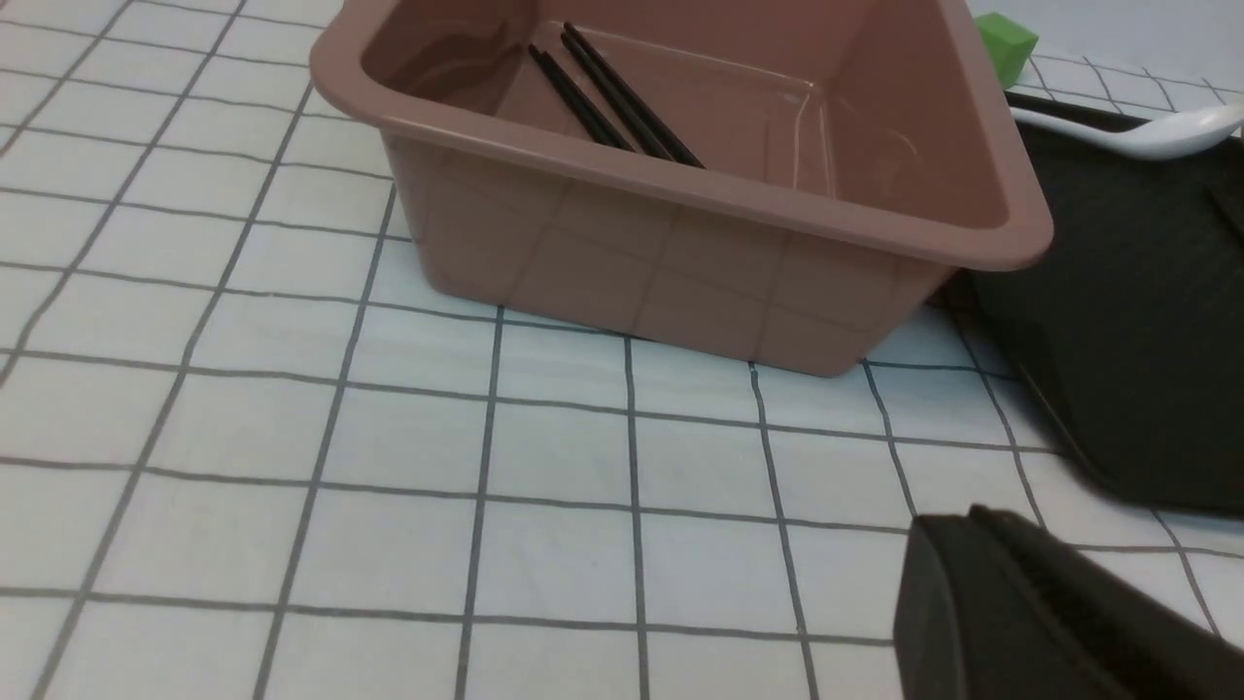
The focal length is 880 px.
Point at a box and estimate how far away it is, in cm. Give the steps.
Pixel: (681, 263)
Endpoints: (397, 188), (1040, 188)
Apparent size = 1040 - 397 = 643 px
Physical size ≈ 20.3 cm
Depth = focal length * physical size / apparent size = 880 * 20.3 / 643 = 27.8 cm
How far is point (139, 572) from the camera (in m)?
0.23
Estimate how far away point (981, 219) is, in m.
0.28
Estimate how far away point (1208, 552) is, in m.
0.30
